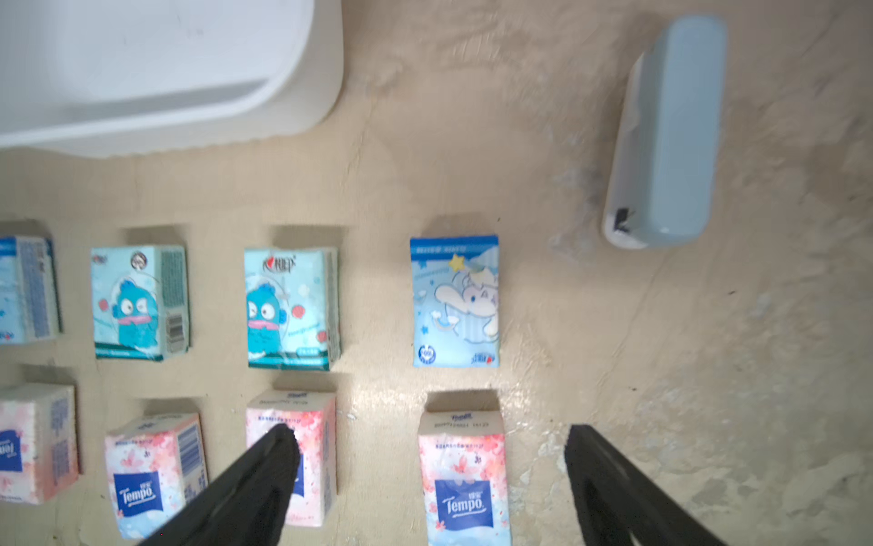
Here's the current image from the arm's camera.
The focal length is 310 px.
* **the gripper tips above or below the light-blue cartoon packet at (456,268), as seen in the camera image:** below
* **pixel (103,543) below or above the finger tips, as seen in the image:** below
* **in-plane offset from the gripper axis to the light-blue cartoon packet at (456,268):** 0.5 inches to the right, 0.4 inches up
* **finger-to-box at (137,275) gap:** 9.0 inches
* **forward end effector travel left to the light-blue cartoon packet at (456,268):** 3.8 inches
